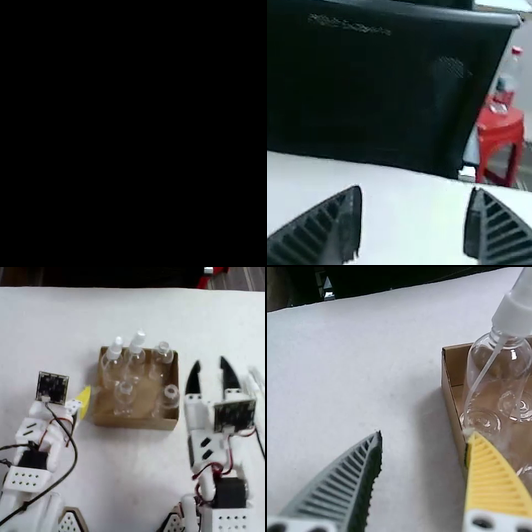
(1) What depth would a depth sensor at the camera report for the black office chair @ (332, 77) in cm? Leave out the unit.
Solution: 60.1
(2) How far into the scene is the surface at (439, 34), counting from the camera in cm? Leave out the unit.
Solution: 54.7
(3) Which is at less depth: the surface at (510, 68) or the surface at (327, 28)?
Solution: surface at (327, 28)
